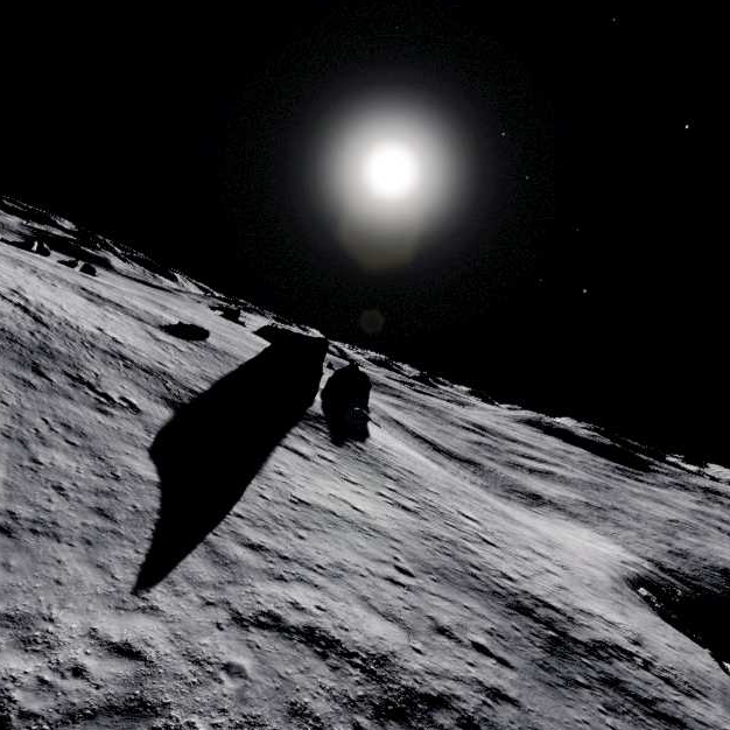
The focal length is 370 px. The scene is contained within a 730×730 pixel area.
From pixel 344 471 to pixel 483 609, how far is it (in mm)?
10053

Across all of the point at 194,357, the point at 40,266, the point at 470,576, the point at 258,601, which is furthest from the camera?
the point at 40,266

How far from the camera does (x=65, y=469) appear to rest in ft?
35.7

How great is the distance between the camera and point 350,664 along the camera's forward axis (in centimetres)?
883

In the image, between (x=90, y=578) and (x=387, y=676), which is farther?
(x=387, y=676)

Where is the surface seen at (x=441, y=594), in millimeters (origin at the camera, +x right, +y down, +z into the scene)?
(2744, 8248, 13435)

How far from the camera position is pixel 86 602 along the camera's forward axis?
766cm

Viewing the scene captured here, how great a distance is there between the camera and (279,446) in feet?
69.2

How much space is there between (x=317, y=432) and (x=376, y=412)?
45.5 meters

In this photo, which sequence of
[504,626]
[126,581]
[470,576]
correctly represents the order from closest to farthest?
[126,581], [504,626], [470,576]

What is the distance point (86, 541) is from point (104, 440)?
5.27m

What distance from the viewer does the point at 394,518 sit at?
59.2 feet

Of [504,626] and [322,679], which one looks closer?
[322,679]

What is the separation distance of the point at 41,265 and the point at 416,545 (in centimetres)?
4766

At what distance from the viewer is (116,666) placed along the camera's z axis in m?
6.72

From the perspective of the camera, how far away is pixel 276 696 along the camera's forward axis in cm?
736

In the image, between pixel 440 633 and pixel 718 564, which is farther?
pixel 718 564

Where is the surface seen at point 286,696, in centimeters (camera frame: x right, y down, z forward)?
(-155, 657, 744)

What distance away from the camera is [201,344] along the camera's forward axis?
122 ft

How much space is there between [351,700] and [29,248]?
224ft

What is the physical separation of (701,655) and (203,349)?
39299 millimetres

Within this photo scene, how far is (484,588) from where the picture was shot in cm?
1522

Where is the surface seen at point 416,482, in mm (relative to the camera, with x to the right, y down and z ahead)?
(3632, 8239, 26118)
